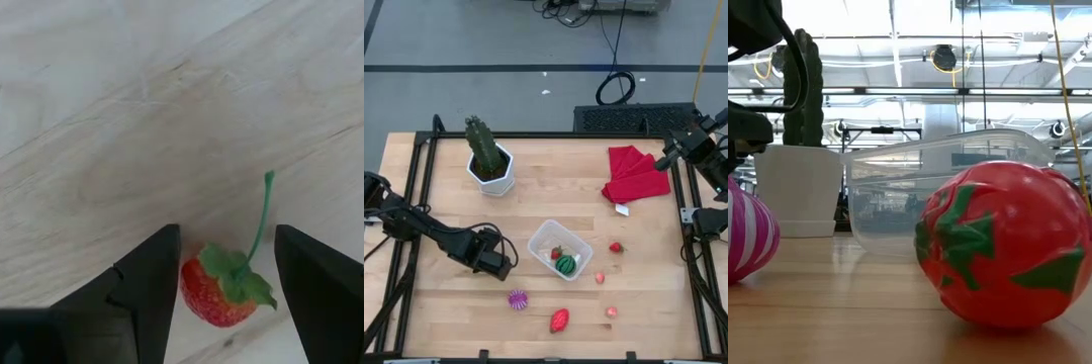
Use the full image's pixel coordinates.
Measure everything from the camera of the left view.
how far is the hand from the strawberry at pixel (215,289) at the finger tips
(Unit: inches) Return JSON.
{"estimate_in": 0.6}
